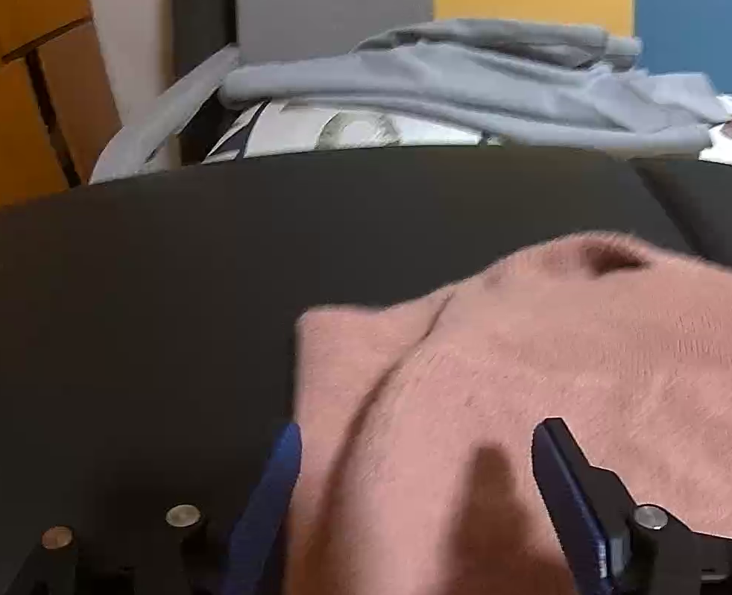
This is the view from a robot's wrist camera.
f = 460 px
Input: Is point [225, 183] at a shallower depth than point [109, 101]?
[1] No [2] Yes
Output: 2
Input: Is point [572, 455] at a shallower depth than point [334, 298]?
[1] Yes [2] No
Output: 1
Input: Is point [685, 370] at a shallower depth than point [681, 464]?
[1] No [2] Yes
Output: 1
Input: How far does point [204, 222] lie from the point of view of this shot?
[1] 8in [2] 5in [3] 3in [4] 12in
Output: 4
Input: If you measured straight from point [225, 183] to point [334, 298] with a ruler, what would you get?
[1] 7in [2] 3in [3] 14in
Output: 1
